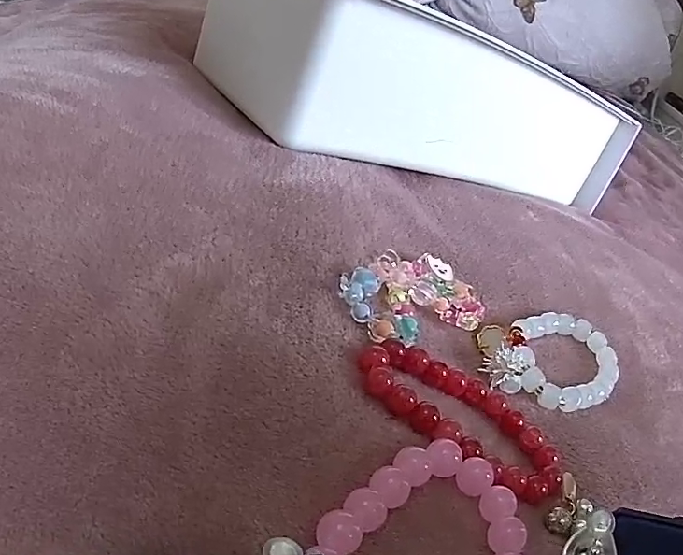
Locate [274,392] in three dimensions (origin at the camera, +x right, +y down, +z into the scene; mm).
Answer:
(-20, 34, 164)

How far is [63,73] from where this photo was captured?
0.850ft

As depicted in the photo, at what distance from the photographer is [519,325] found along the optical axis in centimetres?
25.6

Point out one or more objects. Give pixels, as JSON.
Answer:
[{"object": "pink bracelet", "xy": [431, 552]}]

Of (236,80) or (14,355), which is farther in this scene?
(236,80)

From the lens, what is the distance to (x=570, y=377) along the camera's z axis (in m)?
0.24

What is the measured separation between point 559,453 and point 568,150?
286 millimetres

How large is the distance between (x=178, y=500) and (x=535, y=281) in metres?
0.23

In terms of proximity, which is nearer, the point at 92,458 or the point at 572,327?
the point at 92,458

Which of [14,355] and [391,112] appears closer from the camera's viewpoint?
[14,355]

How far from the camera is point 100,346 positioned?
0.14 m

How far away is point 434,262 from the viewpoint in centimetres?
26.4

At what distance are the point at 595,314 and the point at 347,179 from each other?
0.15m

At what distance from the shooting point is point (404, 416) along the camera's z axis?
18.1cm

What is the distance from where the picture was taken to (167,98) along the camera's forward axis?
28.7 cm

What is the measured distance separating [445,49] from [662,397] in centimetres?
20.9

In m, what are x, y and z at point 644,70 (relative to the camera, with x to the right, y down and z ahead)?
(0.581, -0.431, 0.947)

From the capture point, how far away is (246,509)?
12.9 centimetres
